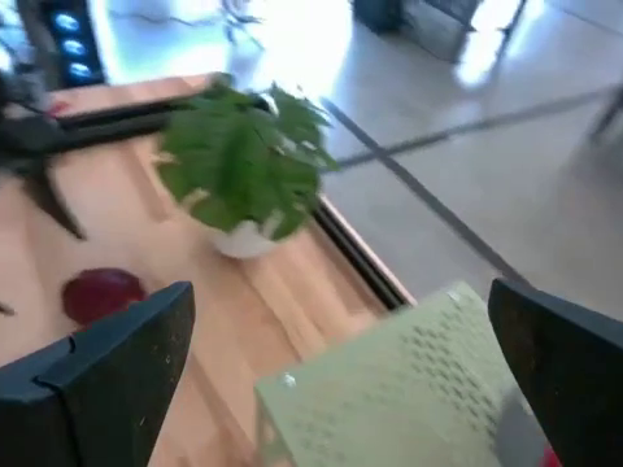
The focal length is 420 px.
the depth at the spot at pixel 593,231? (in cm)

205.4 centimetres

The spot at pixel 221,23 from the spot at pixel 390,296, distance? (in cm)

322.1 centimetres

How far back from the lens is the spot at pixel 558,123? (in cm)

272.3 centimetres

Tell me how far into the scene the spot at pixel 387,440 sits, measured from the camera. (in cm)

28.8 centimetres

Find the distance between the spot at pixel 221,23 and the camera. (in cm)

317.4 centimetres

Compute the depth of the spot at pixel 390,296 in camera coordinates. (in cm)

52.8 centimetres

